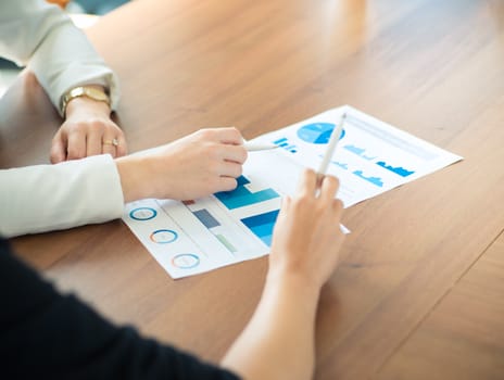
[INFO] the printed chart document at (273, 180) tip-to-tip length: 302 mm
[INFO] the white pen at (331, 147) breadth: 8 mm
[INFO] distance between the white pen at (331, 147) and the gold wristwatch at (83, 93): 374 mm
